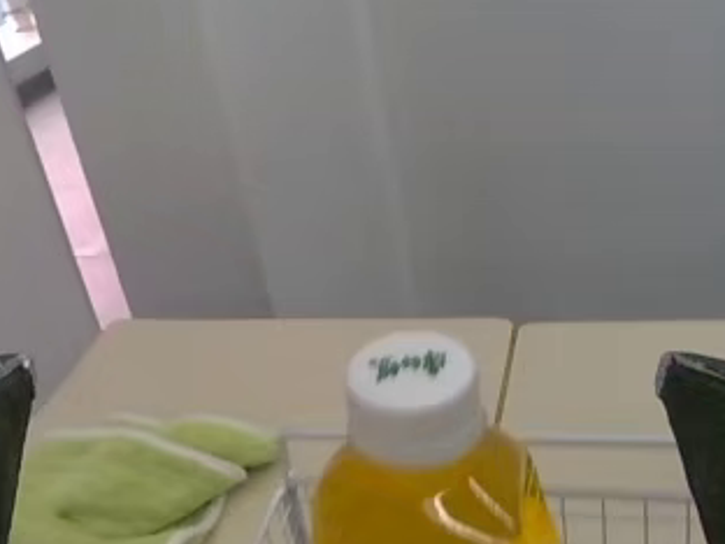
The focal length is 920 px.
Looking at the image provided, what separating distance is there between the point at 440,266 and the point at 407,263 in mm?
34

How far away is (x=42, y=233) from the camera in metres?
0.892

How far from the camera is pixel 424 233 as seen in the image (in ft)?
3.148

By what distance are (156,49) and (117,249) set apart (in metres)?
0.249

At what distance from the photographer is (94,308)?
0.982m

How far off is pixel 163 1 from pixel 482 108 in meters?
0.314

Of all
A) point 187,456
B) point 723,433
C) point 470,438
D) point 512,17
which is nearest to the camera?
point 723,433

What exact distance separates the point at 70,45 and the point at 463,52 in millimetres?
379

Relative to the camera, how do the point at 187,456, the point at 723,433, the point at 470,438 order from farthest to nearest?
the point at 187,456 → the point at 470,438 → the point at 723,433

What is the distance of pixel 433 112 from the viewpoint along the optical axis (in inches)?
35.34

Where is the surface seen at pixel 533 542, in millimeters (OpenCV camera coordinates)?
(38, 61, 209)

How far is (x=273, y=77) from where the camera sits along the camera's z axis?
89.3 cm

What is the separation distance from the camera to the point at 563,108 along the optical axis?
876 millimetres

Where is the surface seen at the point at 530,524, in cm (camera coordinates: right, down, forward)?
(3.8, 5.7, 21.0)

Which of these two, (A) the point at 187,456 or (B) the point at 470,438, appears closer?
(B) the point at 470,438

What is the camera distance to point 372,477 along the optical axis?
20.9 centimetres

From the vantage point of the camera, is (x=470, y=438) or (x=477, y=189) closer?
(x=470, y=438)

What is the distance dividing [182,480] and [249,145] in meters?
0.475

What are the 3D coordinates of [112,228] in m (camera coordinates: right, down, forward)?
(-0.273, -0.047, 0.982)

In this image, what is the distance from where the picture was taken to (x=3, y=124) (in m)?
0.842

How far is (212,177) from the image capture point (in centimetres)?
90.0

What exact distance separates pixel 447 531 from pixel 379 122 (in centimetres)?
73.3
